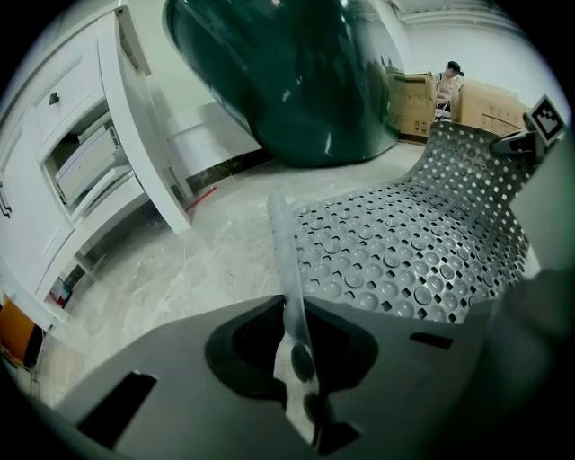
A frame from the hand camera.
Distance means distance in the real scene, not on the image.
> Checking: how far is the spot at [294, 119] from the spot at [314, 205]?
approx. 11.6 inches
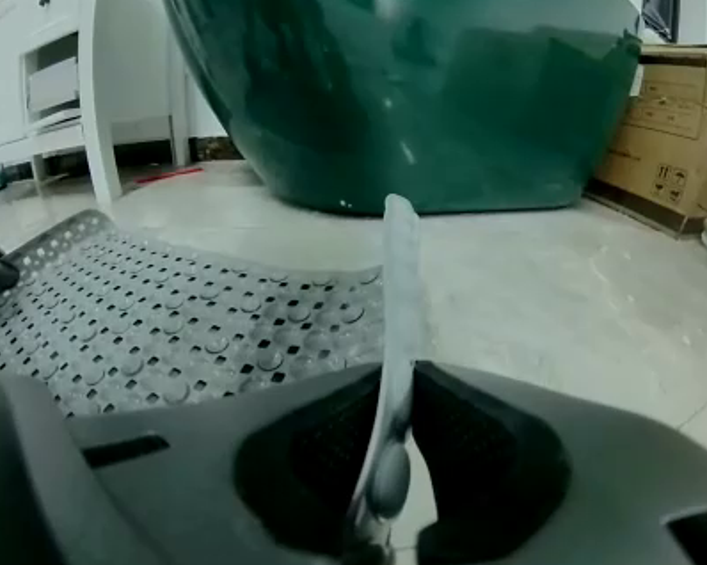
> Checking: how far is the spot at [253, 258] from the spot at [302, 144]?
approx. 7.8 inches
